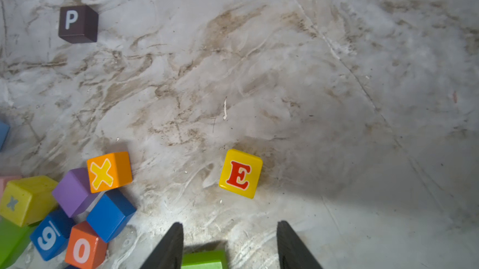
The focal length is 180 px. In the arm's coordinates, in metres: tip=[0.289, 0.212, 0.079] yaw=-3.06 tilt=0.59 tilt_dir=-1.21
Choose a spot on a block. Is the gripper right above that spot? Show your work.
Block: pixel (242, 165)
Going straight down, the gripper lands at: (245, 198)
Gap right in the image: about -0.001 m
Gap up in the image: about 0.028 m
Image right, in the arm's axes = (cos(yaw), sin(yaw)) = (cos(-3.06), sin(-3.06)) = (-0.997, -0.082)
Image up, in the arm's axes = (-sin(yaw), cos(yaw)) = (0.082, -0.997)
Move = gap right * image right + gap up * image up = -0.001 * (-0.997, -0.082) + 0.028 * (0.082, -0.997) = (0.003, -0.028) m
Goal = tip + move = (0.289, 0.212) + (0.003, -0.028) = (0.292, 0.184) m
Length of the move = sqrt(0.003^2 + (-0.028)^2) = 0.028 m
Lined up (within 0.02 m)? 0.028 >= 0.02, so no
